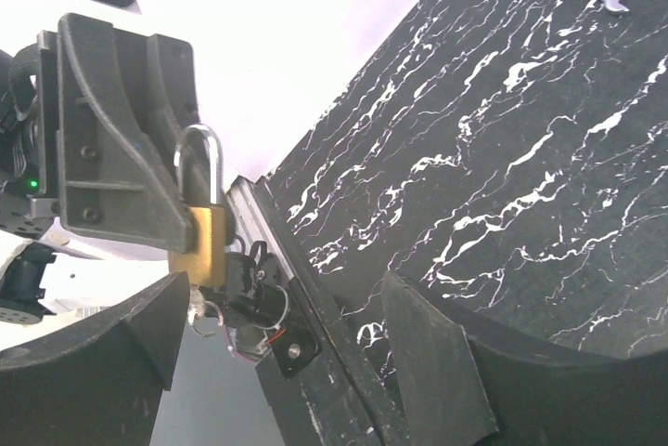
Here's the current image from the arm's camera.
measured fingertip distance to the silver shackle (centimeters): 6.0
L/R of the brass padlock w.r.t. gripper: left
